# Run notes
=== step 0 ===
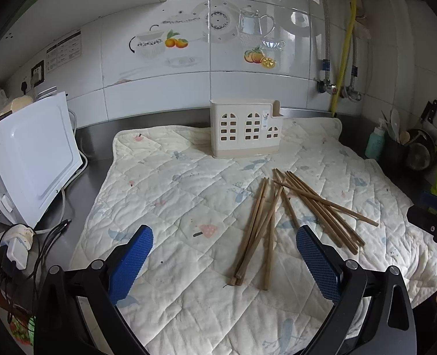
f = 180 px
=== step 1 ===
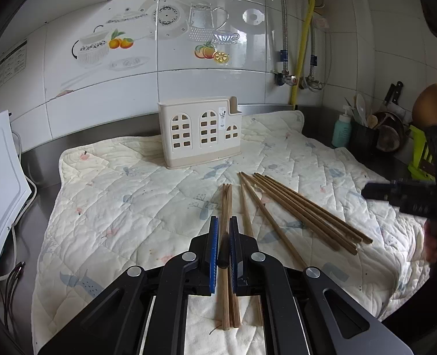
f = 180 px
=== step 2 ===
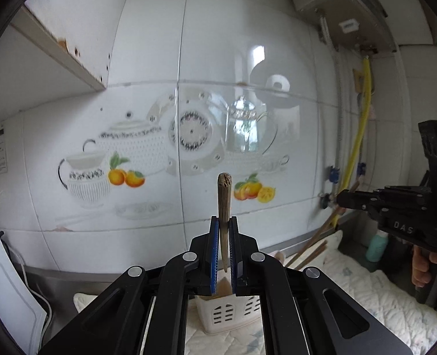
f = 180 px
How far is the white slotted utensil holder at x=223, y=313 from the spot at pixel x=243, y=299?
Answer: about 1.9 inches
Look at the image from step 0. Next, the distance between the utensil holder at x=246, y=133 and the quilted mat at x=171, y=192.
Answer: about 9.2 inches
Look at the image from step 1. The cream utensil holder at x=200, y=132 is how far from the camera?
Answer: about 14.6 inches
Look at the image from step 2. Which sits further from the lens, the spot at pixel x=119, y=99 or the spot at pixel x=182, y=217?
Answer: the spot at pixel x=182, y=217
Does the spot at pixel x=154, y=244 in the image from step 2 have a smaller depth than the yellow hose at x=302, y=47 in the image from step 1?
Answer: yes
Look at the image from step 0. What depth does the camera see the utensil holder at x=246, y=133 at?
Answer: about 17.0 inches
